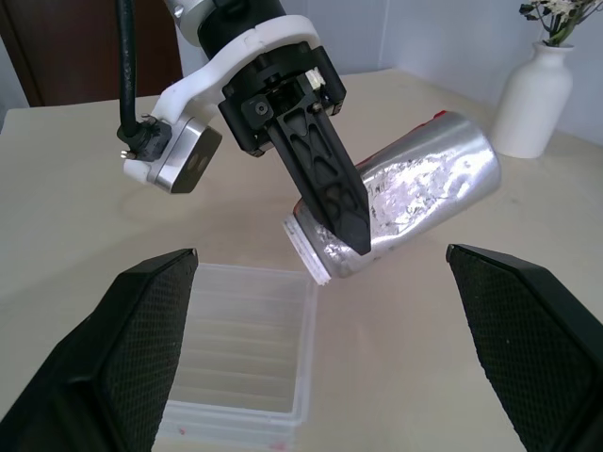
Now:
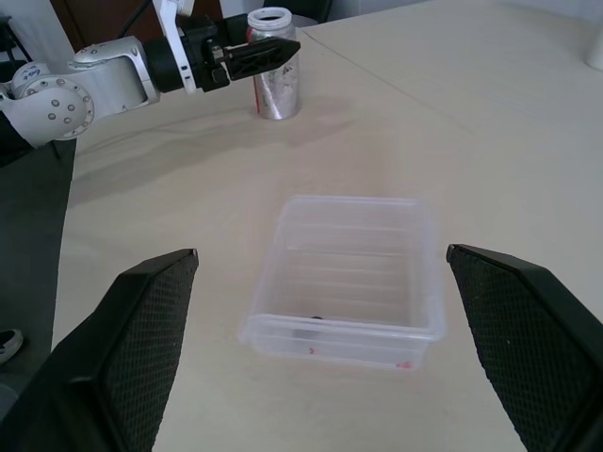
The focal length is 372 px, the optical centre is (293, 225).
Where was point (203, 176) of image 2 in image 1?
[118, 227]
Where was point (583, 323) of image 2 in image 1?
on the gripper
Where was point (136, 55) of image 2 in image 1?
moved
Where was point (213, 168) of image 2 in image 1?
[130, 219]
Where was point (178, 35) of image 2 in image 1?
moved
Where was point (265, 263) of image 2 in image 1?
hidden
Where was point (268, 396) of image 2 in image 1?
out of view
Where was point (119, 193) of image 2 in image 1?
[21, 239]
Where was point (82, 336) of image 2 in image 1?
on the gripper
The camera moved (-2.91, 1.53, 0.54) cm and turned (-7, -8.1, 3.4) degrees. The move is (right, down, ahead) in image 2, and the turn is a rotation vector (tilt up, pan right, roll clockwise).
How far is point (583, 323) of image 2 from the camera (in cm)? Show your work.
Match in image 1: it moves with the camera, so can't triangulate
Estimated depth ~ 6.1 cm
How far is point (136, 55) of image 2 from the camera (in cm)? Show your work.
Match in image 1: it moved, so can't triangulate
Estimated depth ~ 31.8 cm
